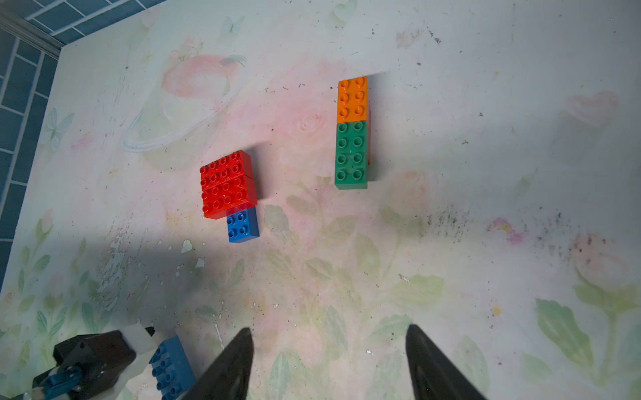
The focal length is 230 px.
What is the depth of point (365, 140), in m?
0.228
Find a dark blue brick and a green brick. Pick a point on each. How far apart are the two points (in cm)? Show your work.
Dark blue brick: pixel (242, 225), depth ≈ 27.7 cm
Green brick: pixel (349, 155), depth ≈ 23.2 cm
Gap across the image ≈ 14.5 cm
Depth gap = 27.7 - 23.2 = 4.5 cm
Straight-line distance = sqrt(gap across the image^2 + depth gap^2) = sqrt(14.5^2 + 4.5^2) = 15.2 cm
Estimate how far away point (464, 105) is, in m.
0.243
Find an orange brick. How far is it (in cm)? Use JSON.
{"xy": [353, 99], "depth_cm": 24.1}
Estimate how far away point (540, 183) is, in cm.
21.0
